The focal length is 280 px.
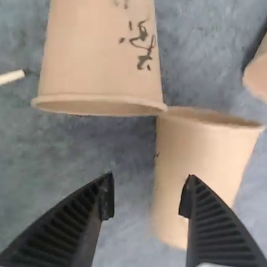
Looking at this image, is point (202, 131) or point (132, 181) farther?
point (132, 181)

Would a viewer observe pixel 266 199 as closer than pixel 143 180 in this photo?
No

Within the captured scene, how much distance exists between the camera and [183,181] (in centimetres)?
17.4

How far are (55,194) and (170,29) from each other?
5.77 inches

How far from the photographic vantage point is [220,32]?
0.779ft

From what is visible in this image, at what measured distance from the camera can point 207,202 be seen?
0.366ft

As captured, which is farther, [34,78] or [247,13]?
[247,13]

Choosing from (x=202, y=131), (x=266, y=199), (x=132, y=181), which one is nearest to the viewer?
(x=202, y=131)

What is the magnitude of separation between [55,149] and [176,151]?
80mm

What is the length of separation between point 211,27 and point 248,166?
131mm

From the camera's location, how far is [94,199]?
0.115 m

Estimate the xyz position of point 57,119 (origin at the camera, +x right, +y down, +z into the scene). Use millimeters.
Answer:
(-50, -9, 187)

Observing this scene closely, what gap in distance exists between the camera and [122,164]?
21.3 centimetres

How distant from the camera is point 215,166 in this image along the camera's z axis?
0.552ft

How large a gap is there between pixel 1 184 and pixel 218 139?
0.134 metres

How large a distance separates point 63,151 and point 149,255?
0.382ft

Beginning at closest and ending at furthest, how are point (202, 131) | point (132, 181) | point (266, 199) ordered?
1. point (202, 131)
2. point (132, 181)
3. point (266, 199)

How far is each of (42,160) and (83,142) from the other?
30mm

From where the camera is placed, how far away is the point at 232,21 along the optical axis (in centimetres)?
24.1

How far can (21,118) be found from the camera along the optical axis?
0.580 ft

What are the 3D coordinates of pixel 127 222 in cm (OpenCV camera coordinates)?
(-0.5, 6.9, 22.2)

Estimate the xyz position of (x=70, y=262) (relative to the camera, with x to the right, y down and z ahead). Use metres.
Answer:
(-0.018, 0.038, 0.083)

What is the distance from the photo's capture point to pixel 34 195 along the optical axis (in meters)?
0.187
